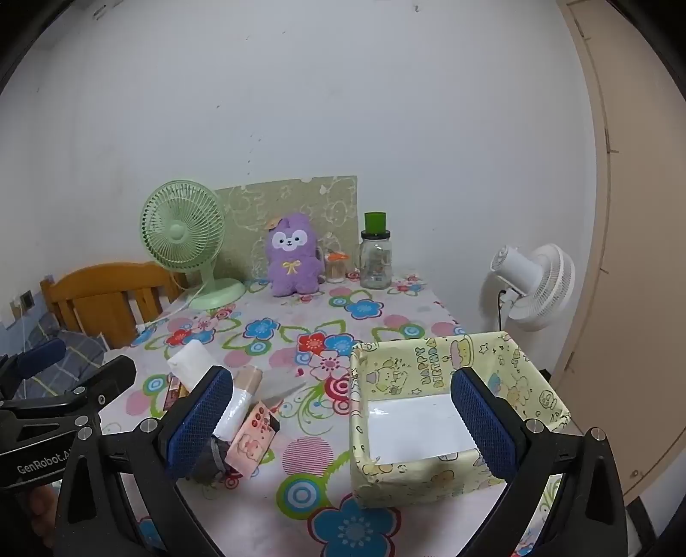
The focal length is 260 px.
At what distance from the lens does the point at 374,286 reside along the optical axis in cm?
66.1

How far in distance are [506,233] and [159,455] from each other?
98.6 cm

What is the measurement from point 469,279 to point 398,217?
1.098ft

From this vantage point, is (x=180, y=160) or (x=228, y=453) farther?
(x=180, y=160)

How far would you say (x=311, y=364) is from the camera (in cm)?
41.1

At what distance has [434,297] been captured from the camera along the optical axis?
1.982 feet

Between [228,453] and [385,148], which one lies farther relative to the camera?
[385,148]

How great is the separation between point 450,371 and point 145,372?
507 millimetres

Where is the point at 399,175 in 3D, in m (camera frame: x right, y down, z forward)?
(0.166, -0.336, 0.688)

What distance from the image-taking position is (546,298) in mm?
568

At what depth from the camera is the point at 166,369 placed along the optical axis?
1.286ft

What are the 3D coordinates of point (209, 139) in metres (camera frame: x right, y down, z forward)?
(-0.380, -0.446, 0.599)

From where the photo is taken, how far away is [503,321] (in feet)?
2.390

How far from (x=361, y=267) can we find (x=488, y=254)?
0.474 m

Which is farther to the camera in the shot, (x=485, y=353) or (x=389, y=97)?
(x=389, y=97)

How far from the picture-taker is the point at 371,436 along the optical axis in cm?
27.2

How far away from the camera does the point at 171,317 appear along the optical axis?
57.2 cm
